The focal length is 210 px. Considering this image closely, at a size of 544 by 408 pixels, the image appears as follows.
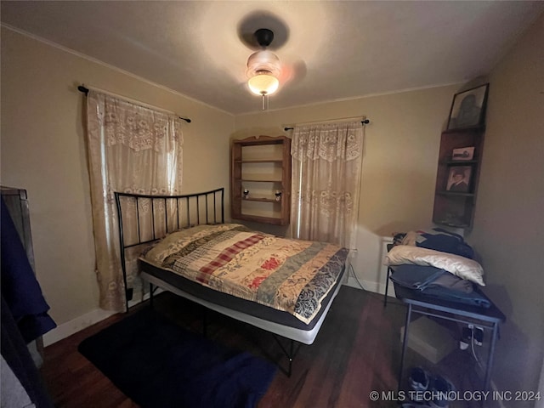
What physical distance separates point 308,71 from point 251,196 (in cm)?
194

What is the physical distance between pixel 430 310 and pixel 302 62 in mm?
2338

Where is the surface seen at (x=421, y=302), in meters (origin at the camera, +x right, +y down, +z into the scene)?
(0.88, 0.58, 1.24)

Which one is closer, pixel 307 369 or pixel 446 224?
pixel 307 369

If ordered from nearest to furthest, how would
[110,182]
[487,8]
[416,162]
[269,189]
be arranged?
1. [487,8]
2. [110,182]
3. [416,162]
4. [269,189]

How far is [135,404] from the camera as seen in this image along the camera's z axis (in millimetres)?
1315

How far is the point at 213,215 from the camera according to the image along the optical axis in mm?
3205

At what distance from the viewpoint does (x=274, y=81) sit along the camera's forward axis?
1564mm

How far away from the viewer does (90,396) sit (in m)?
1.35

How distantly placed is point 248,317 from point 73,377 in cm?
130

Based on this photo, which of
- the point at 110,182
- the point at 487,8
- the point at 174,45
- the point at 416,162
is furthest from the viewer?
the point at 416,162

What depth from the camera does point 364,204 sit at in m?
2.66

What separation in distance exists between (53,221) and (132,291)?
97cm

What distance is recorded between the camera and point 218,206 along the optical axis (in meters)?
3.28

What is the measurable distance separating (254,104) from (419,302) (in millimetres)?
2814

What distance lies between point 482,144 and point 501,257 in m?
0.99

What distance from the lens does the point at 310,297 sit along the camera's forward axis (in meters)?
1.34

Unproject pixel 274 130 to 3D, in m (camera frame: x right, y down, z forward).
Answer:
(0.03, -1.10, 3.15)

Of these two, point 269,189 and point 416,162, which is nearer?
point 416,162

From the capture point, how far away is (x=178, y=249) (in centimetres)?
197

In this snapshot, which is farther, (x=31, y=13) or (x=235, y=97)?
(x=235, y=97)

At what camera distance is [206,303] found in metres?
1.66

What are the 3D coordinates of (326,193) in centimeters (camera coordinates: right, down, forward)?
(72, -14, 275)
